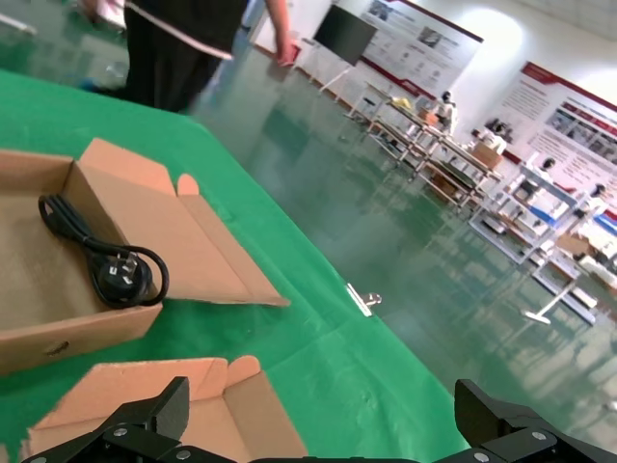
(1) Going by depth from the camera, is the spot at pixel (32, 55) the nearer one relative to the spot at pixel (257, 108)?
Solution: yes
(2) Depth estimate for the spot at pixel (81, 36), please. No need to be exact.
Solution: 339 centimetres
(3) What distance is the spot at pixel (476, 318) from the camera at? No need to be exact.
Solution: 271 centimetres
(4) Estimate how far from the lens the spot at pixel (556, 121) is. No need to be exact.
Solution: 481 centimetres
